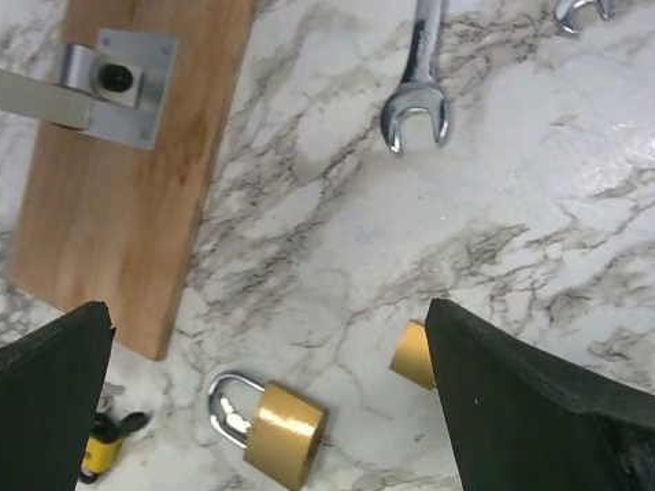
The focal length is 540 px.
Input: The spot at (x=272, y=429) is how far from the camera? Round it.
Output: Around 15 inches.
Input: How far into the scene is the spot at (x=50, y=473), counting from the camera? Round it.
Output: 4 inches.
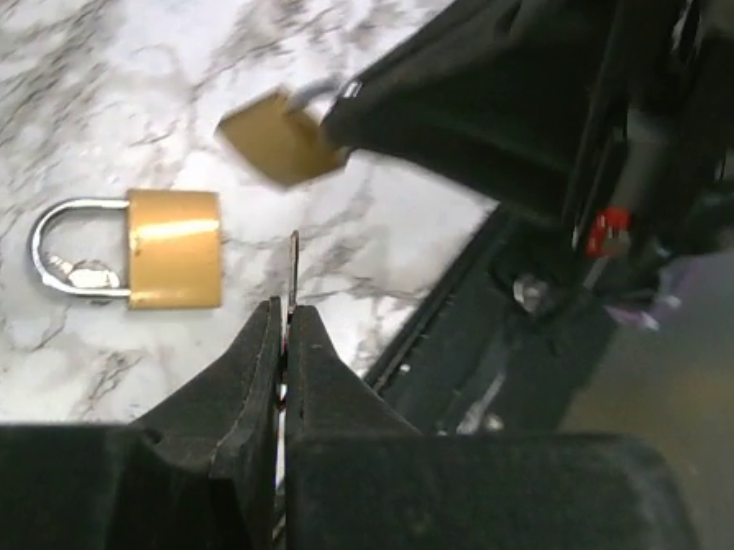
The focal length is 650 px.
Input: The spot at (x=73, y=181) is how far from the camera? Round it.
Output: Around 13 inches.
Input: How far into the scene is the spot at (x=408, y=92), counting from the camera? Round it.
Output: 7 inches.
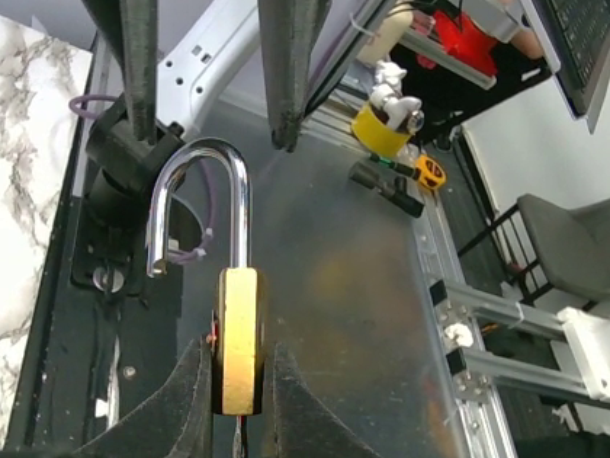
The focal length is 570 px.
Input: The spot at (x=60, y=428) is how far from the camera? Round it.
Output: Around 18 inches.
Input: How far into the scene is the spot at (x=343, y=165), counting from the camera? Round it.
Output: 36 inches.
